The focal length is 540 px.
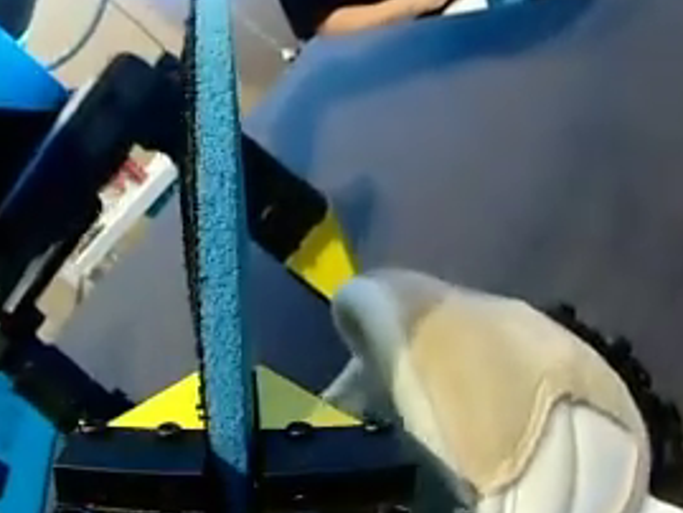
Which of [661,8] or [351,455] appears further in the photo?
[661,8]

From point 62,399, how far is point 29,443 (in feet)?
1.406

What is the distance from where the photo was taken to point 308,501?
7.7cm

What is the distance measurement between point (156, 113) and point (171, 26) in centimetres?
215.3

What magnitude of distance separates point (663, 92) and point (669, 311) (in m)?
0.122

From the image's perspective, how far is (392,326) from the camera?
0.093 metres

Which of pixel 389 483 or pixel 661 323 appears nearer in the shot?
pixel 389 483

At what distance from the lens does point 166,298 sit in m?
0.586

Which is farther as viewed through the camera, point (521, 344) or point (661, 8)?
point (661, 8)

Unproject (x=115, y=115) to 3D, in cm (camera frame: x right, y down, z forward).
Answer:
(-6.3, -3.9, 13.6)

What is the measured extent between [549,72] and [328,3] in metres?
0.950

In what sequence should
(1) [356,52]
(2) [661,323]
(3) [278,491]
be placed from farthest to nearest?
(1) [356,52], (2) [661,323], (3) [278,491]

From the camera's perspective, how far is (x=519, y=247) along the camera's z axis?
254 mm

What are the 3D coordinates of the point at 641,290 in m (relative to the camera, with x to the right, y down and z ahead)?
(0.117, 0.018, 0.186)

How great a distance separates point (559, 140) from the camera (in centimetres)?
27.5

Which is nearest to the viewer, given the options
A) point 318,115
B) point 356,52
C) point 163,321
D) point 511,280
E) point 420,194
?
point 511,280

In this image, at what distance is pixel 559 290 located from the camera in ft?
0.718

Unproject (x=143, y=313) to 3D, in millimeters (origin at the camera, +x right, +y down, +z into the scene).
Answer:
(-234, 74, 614)

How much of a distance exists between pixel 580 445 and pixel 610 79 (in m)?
0.248

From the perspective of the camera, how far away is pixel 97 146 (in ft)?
0.458

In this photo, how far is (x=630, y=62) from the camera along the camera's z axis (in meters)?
0.260

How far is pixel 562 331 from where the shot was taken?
102 millimetres

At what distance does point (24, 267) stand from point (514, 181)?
0.243m
